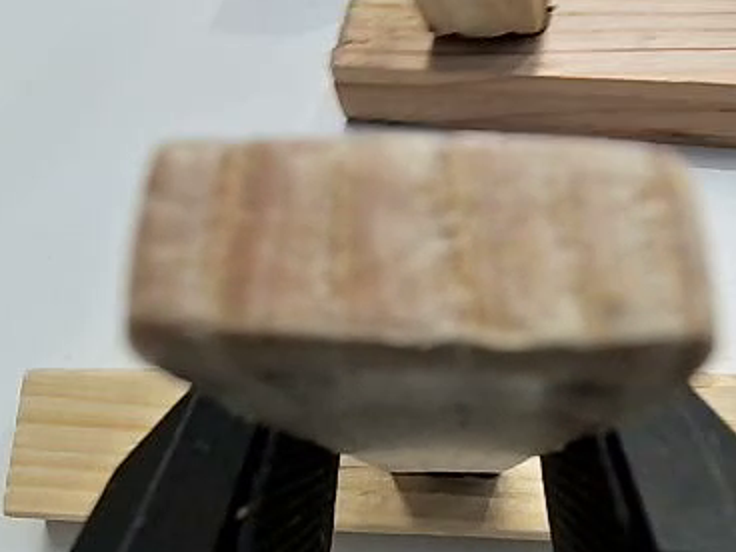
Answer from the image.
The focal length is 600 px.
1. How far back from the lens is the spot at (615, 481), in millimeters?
61 mm.
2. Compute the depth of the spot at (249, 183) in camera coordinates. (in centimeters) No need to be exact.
5 cm.
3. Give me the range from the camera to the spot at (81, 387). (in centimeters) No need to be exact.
15 cm.
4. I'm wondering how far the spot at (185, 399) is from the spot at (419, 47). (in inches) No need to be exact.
6 in.
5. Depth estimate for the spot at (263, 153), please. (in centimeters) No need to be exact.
5 cm.
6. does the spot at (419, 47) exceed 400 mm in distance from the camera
No.
